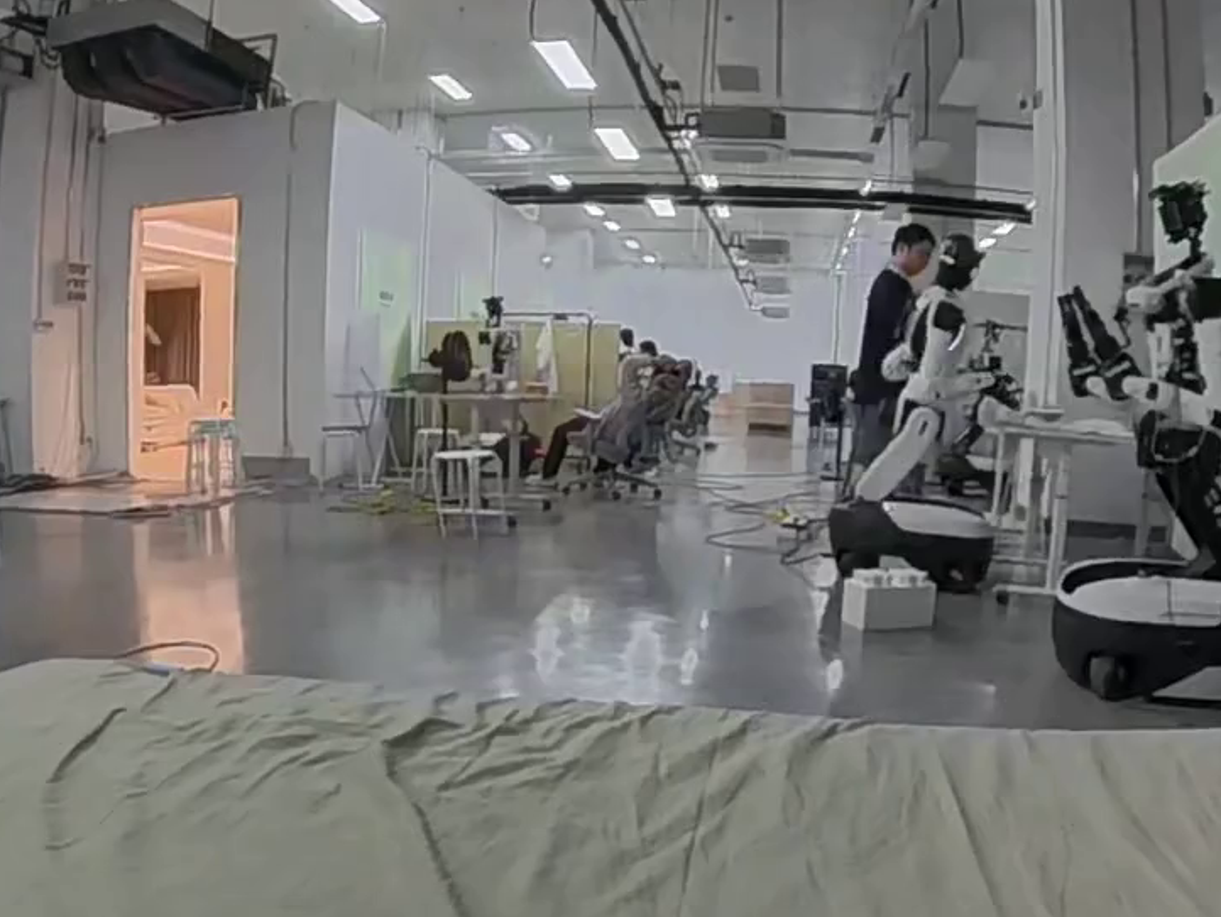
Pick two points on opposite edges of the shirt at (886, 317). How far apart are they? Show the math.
Physical span ≈ 66.5 cm
Edges: (868, 403), (897, 267)
Span in the image = √((897 - 868)² + (403 - 267)²) = 139 px
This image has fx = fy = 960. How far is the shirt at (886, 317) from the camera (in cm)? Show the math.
Depth = focal length × physical span / span in the image = 960 × 66.5 / 139 = 459.3 cm
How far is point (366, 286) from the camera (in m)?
6.978
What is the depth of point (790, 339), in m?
7.218
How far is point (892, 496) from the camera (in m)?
4.100
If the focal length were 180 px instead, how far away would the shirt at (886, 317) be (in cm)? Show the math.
Depth = focal length × physical span / span in the image = 180 × 66.5 / 139 = 86.1 cm
